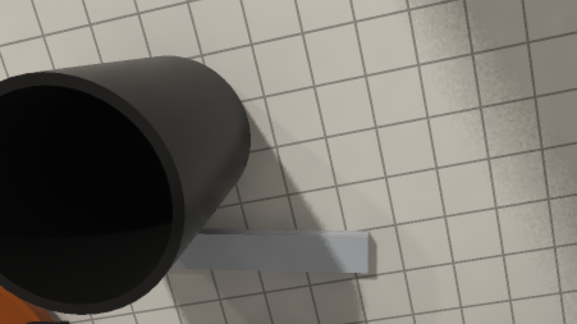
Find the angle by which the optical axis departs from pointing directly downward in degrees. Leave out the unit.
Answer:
17
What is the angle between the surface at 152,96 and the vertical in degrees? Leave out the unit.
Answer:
2
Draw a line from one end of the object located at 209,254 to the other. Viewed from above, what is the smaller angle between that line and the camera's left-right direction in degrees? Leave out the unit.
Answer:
2
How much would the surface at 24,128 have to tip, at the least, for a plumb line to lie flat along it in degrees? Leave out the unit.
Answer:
2
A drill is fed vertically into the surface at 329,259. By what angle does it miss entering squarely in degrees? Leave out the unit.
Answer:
0
